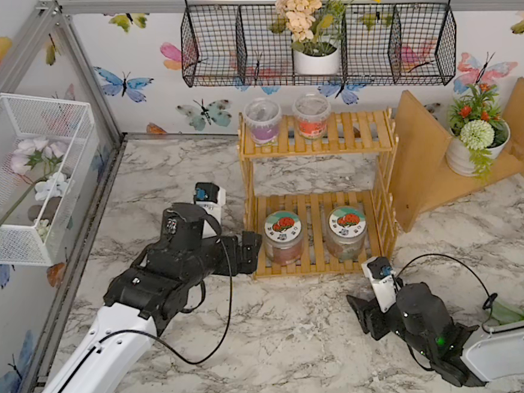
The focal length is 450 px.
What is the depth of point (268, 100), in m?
0.810
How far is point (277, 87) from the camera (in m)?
1.151
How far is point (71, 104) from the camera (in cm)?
77.1
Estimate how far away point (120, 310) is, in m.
0.528
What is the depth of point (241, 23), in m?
0.974
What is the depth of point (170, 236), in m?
0.591
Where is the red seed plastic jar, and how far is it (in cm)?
(312, 110), 80.5 cm
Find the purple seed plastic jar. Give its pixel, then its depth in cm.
(263, 114), 80.1 cm
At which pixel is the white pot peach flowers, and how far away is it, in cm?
(315, 53), 94.5 cm
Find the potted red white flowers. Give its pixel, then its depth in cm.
(479, 136), 92.1 cm
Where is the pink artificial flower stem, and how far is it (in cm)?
(35, 159), 76.2 cm
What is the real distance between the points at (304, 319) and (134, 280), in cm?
43.6
